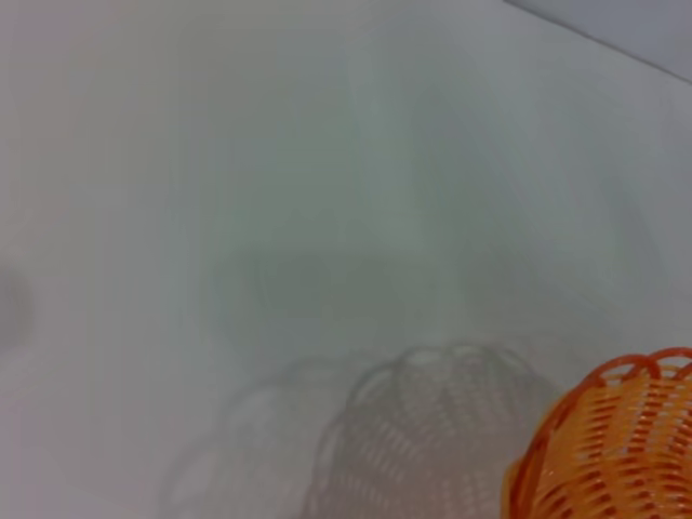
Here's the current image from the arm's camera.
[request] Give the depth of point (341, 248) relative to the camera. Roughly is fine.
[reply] Roughly 0.28m from the viewpoint.
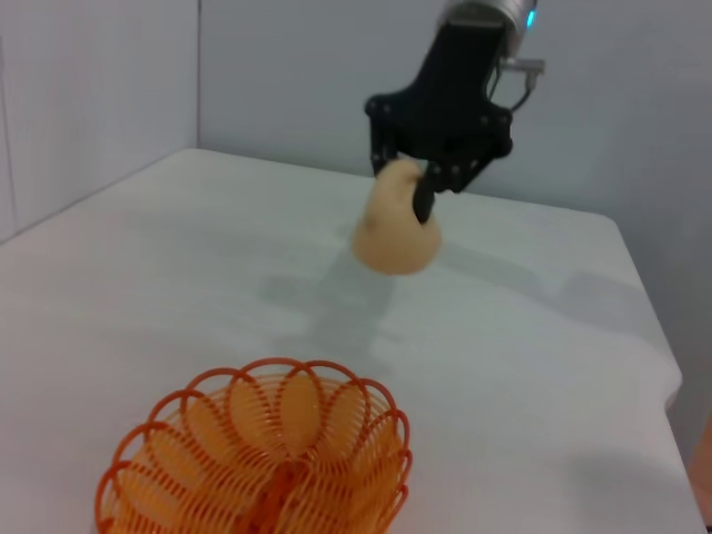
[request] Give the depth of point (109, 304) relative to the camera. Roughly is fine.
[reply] Roughly 0.53m from the viewpoint.
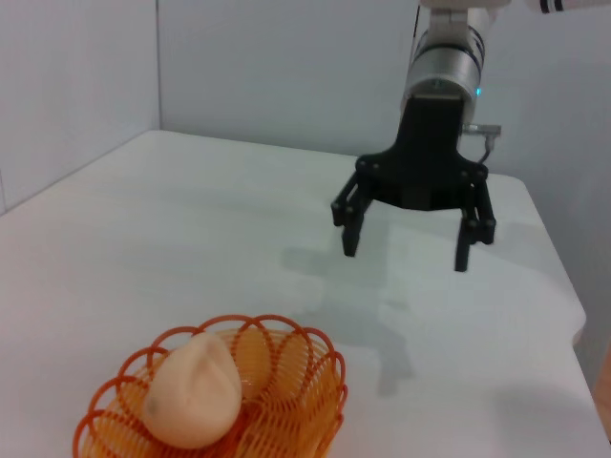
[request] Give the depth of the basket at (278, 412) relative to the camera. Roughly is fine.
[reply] Roughly 0.36m from the viewpoint.
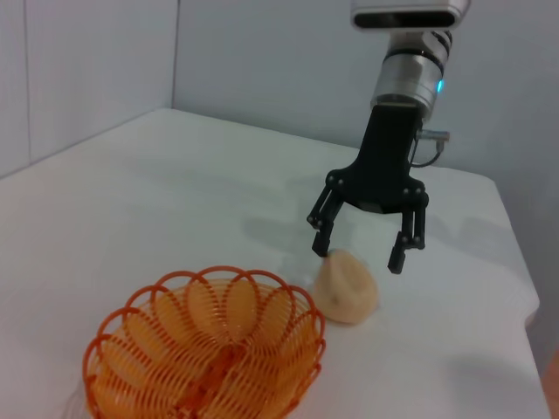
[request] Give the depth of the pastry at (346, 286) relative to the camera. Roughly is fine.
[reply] Roughly 0.45m from the viewpoint.
